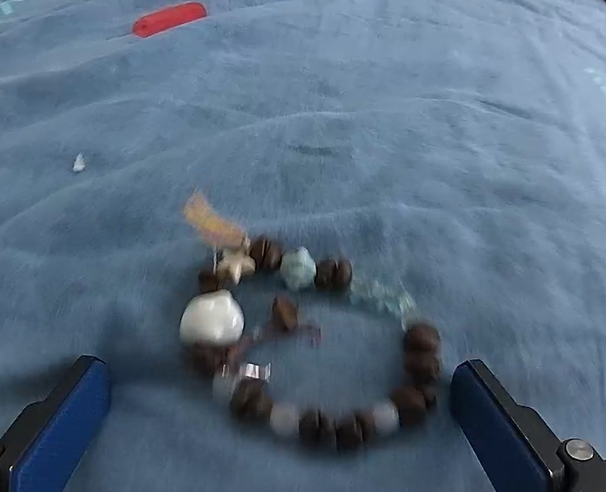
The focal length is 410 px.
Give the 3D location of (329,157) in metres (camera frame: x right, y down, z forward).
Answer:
(0.010, -0.033, 0.148)

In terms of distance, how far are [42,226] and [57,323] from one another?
3.6 centimetres

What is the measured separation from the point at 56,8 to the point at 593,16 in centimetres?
68.3

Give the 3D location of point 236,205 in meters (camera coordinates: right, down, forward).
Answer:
(-0.021, -0.013, 0.130)

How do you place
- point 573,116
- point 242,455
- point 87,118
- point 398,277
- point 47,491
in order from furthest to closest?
1. point 573,116
2. point 87,118
3. point 398,277
4. point 242,455
5. point 47,491

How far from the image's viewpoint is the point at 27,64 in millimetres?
166

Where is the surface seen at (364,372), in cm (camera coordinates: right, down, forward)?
(1.7, 3.4, 10.5)

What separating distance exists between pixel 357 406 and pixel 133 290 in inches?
2.74

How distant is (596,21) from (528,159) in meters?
0.51

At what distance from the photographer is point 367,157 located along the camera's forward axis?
150 millimetres

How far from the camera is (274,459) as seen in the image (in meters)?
0.09

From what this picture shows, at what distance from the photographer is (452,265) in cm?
12.8

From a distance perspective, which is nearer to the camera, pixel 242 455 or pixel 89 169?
pixel 242 455

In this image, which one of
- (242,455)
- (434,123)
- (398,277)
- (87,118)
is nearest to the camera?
(242,455)

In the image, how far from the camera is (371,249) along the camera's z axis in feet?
0.42

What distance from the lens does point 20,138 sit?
0.443 ft

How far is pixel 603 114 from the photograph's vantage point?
224 mm

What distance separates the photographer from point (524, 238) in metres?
0.14

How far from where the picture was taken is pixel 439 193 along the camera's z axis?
0.476 feet

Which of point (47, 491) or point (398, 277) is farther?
point (398, 277)

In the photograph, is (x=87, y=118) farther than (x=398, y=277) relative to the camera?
Yes

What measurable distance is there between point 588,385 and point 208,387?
123 mm

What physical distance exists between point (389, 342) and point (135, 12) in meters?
0.23
